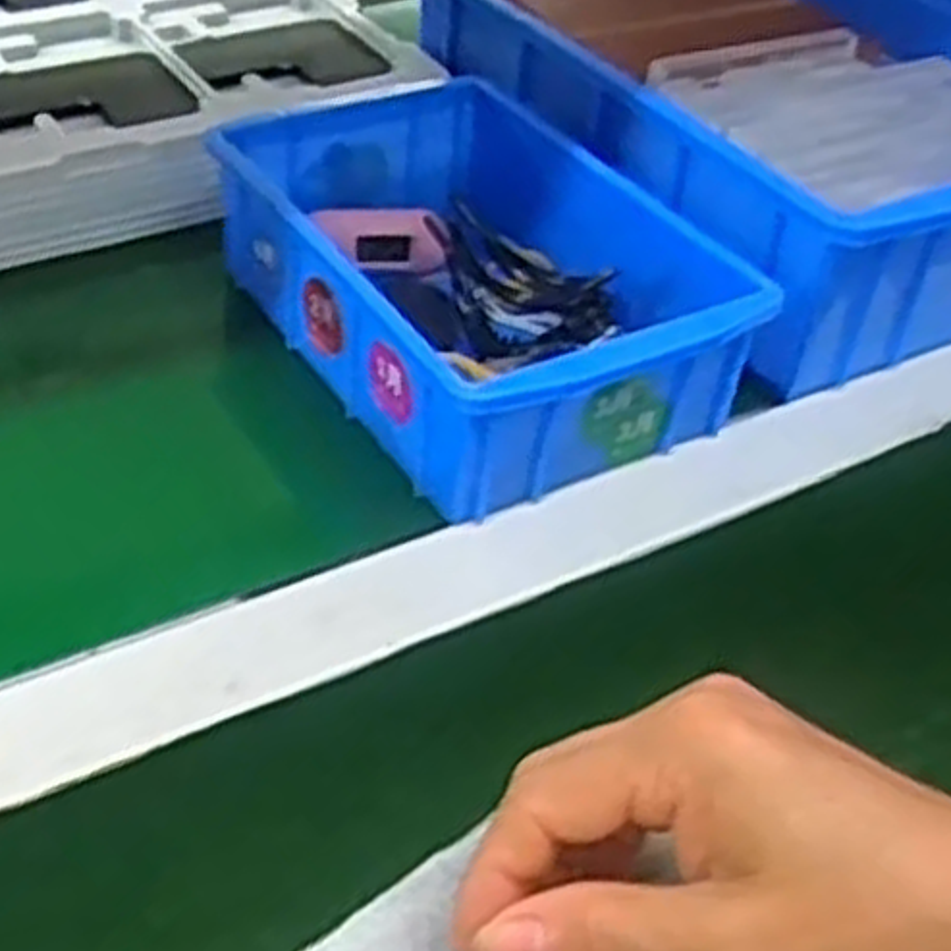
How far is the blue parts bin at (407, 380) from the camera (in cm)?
52.7
